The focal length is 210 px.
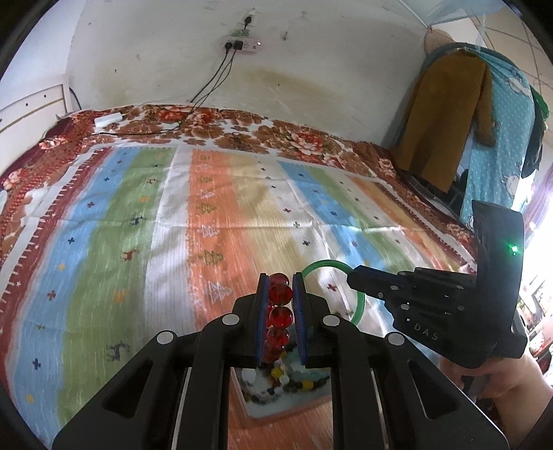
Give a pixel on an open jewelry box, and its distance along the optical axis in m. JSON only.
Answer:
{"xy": [287, 383], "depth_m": 0.199}

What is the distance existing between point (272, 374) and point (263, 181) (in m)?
0.506

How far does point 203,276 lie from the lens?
302mm

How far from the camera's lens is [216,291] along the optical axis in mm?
288

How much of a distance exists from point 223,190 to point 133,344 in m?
0.407

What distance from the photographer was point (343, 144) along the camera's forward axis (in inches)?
44.74

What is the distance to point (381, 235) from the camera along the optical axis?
571 mm

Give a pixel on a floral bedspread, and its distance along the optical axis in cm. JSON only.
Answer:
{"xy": [241, 124], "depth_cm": 92.0}

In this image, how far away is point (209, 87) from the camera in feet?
2.742

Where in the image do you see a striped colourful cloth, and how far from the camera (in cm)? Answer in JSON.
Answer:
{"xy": [207, 225], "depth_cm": 39.5}

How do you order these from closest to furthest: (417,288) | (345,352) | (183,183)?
(345,352) → (417,288) → (183,183)

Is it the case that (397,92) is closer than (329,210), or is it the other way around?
(329,210)

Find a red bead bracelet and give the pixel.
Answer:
(279, 311)

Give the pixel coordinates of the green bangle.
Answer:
(359, 308)

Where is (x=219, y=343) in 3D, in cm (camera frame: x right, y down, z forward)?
(-2.0, 3.8, 6.2)

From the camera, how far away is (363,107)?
3.647 feet

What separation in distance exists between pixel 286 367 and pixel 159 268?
0.744 ft

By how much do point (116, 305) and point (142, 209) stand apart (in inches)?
8.61

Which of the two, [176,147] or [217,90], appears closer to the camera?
[176,147]

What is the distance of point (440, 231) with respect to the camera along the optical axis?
76.1 cm

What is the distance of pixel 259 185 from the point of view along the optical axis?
58.1 centimetres

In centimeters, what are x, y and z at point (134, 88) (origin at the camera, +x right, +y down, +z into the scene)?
(-72.3, -69.5, 68.9)
